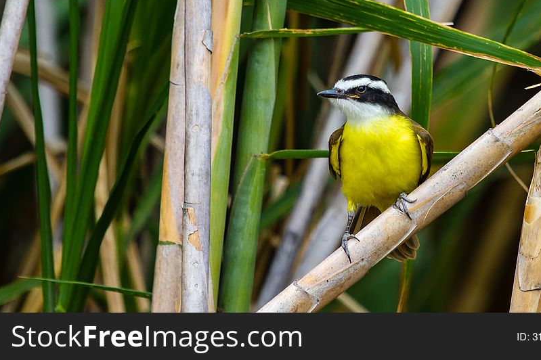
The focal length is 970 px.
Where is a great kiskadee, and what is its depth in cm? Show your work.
Pixel: (376, 154)
Endpoints: (361, 74), (395, 258)
Apparent span = √((395 - 361)² + (258 - 74)²) = 187 px
True span ≈ 20.0 cm
Depth = focal length · true span / apparent span = 970 · 20.0 / 187 = 103.7 cm
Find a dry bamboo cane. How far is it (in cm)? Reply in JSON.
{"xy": [173, 174], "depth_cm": 80.0}
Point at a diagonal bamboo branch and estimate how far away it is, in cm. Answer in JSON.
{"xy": [540, 223], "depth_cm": 76.3}
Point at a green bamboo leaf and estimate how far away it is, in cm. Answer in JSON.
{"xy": [403, 24], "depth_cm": 77.4}
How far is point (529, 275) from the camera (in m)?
0.762
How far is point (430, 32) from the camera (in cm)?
76.9
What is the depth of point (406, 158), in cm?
103.1
